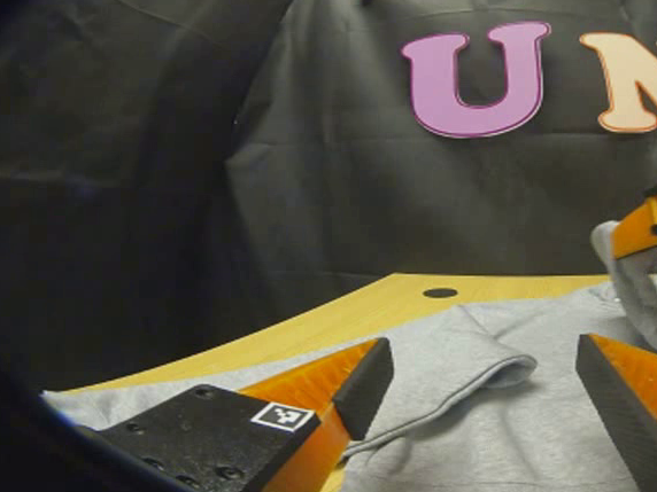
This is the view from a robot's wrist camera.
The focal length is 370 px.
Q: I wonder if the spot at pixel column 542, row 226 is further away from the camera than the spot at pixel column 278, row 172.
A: nope
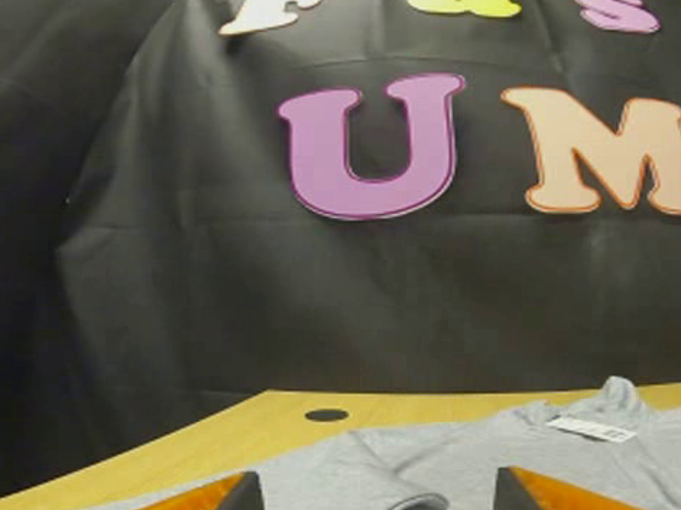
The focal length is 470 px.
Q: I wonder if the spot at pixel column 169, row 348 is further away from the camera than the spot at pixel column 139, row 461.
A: yep
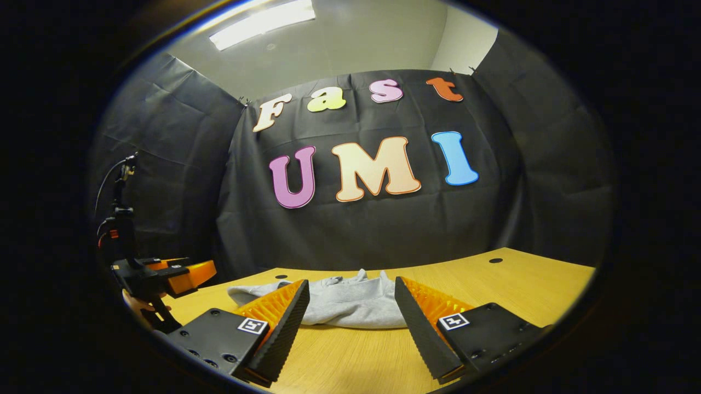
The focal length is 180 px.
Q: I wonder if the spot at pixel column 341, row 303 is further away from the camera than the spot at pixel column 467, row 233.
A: nope
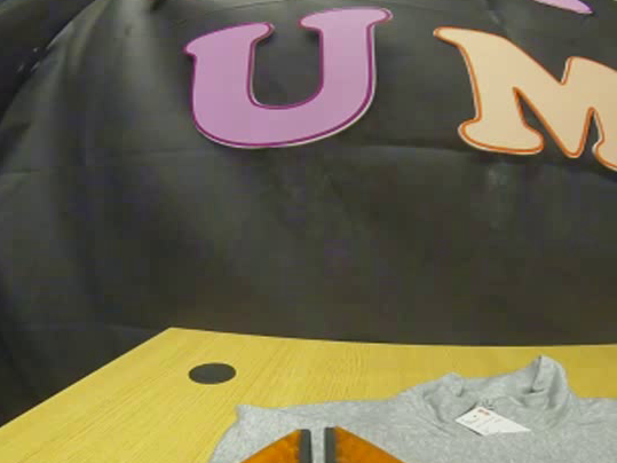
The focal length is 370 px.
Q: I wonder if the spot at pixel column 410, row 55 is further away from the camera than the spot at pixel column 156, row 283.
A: nope
